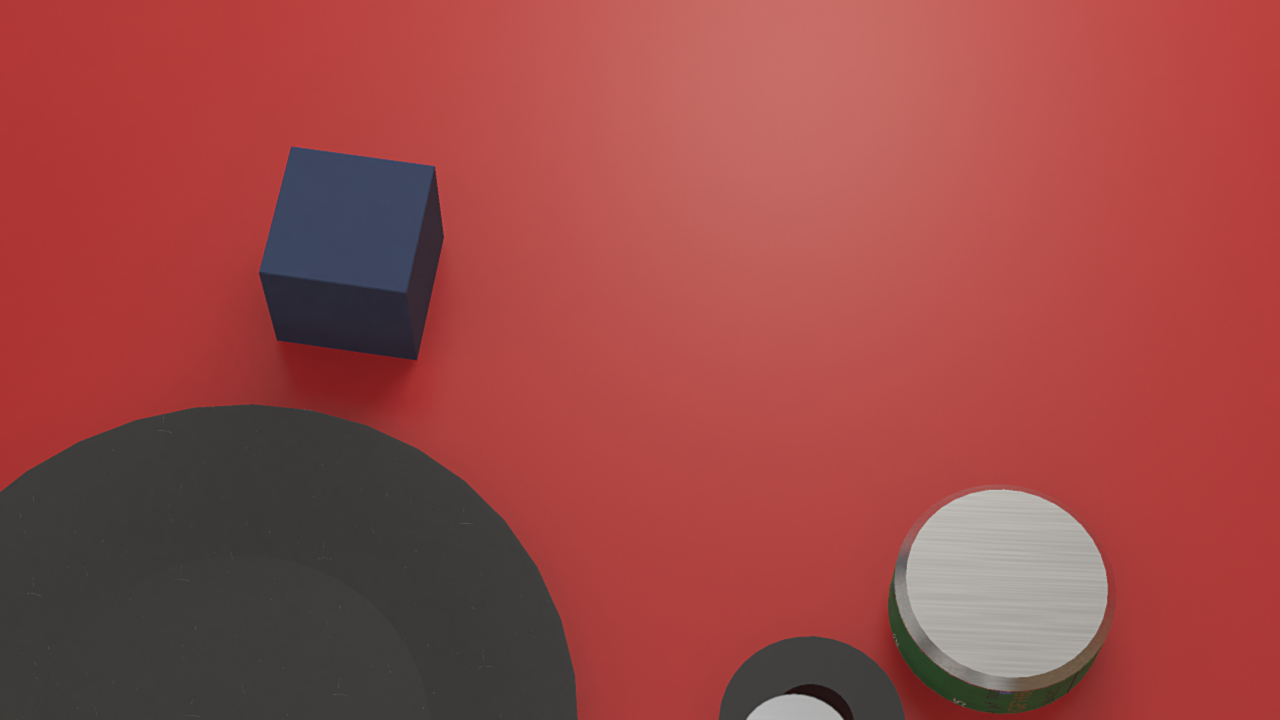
How far from the camera would you say the cube at (353,253) is? -> 0.973 m.
I'd like the distance from the camera to the can at (1001,599). -> 0.936 m.
Give me the depth of point (725,607). -> 0.971 m.
